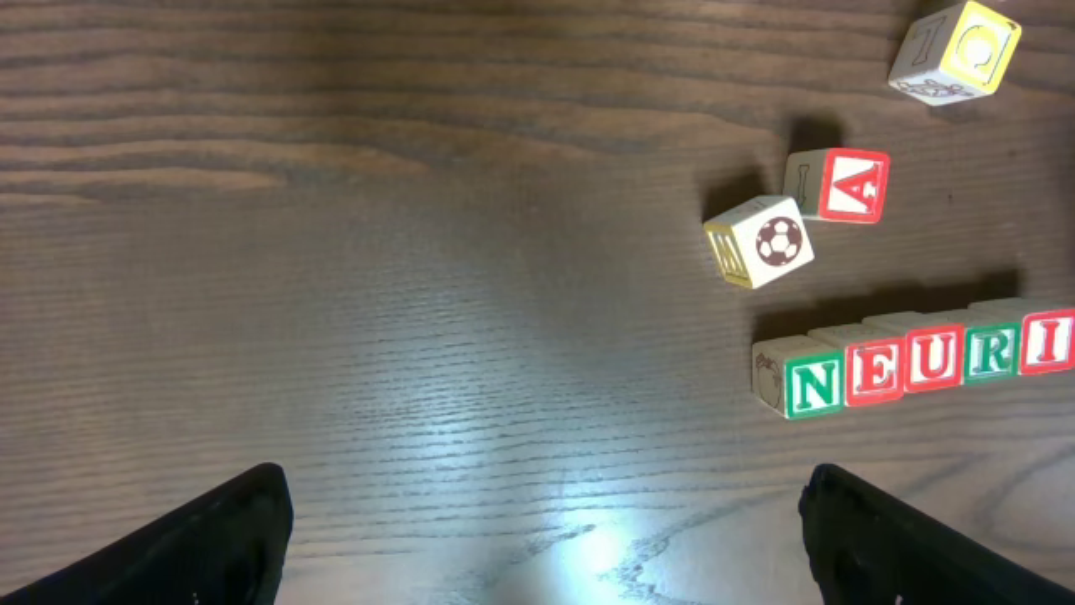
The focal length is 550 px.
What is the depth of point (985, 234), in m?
0.277
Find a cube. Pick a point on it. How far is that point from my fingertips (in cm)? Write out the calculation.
Where the fingertips would meet: at (536, 496), depth ≈ 9.5 cm
Cube: at (958, 49), depth ≈ 22.7 cm
Forward = object depth - fingertip depth = 22.7 - 9.5 = 13.2 cm
Right of the fingertips ≈ 17.6 cm
Down from the fingertips ≈ -14.1 cm
Straight-line distance = √(forward² + right² + down²) = √(13.2² + 17.6² + (-14.1)²) = 26.1 cm
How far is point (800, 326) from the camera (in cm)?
27.2
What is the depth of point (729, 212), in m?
0.246
